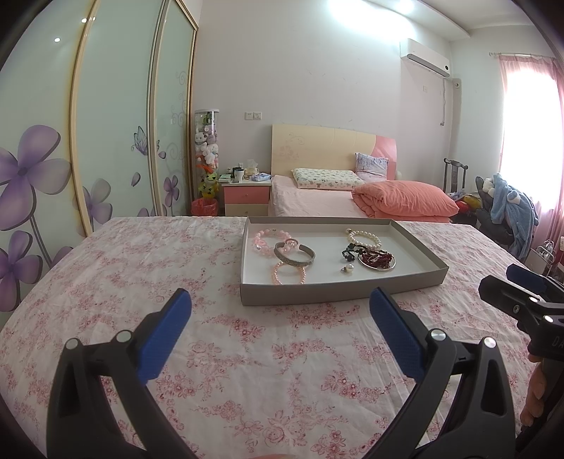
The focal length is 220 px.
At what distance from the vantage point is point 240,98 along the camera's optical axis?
1.935 metres

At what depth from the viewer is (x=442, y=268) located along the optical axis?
0.269 metres

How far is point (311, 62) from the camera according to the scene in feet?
5.959

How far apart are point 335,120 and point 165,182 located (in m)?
1.826

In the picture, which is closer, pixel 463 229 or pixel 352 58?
pixel 463 229

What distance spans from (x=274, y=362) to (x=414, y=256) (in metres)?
0.331

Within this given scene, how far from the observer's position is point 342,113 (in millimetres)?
2090

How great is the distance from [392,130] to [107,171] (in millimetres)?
2803

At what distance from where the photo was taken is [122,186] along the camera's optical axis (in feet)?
3.234

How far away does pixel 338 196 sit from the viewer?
176.9cm

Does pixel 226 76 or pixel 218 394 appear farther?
pixel 226 76

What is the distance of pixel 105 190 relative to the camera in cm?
82.3

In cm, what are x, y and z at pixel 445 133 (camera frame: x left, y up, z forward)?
(-239.4, 141.1, 223.0)

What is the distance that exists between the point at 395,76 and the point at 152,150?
275.9 cm

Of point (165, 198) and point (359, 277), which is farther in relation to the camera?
point (165, 198)

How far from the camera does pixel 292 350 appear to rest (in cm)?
19.7

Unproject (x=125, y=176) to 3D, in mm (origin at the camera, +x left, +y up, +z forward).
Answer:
(913, 317, 1002)

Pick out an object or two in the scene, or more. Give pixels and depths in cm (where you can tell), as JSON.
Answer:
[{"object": "silver bangle", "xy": [376, 261]}, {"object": "silver cuff", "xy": [294, 255]}, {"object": "shallow grey tray", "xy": [338, 296], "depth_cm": 26.0}, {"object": "bedspread", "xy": [141, 268], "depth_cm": 29.7}, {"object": "nightstand", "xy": [246, 194], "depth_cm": 201.6}, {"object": "white pearl bracelet", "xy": [363, 238]}]
